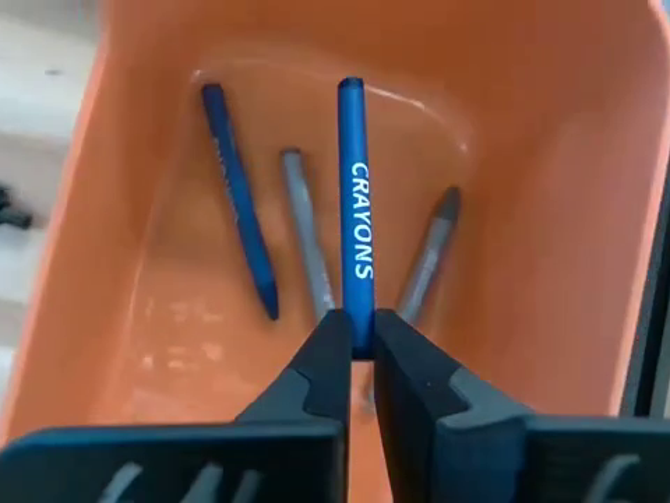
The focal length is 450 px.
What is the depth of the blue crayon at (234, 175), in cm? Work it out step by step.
True size ≈ 9.1 cm
Endpoints: (209, 85), (274, 319)
Size in pixels = √((274 − 209)² + (319 − 85)²) = 243 px
Distance from the camera = focal length × true size ÷ size in pixels = 450 × 9.1 ÷ 243 = 16.9 cm
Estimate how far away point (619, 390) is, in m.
0.108
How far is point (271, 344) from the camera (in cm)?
17.5
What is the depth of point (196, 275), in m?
0.171
